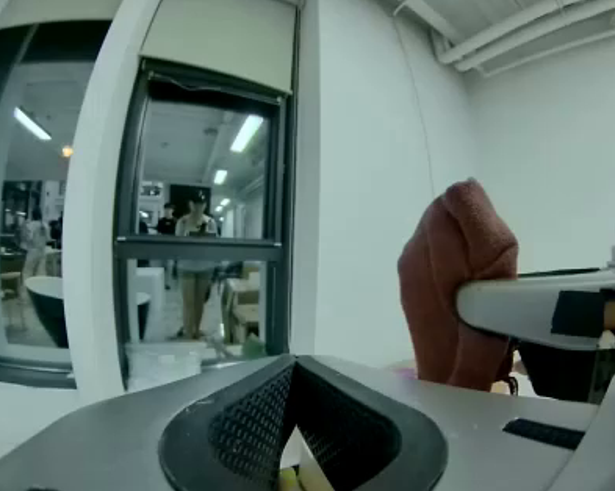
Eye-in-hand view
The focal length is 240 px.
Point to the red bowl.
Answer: I can't spot any red bowl.
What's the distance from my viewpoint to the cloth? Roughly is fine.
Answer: Along the camera's viewing axis, the cloth is 0.13 metres out.
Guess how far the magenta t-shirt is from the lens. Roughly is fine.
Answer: I'd need a view that shows the magenta t-shirt, and this one doesn't.
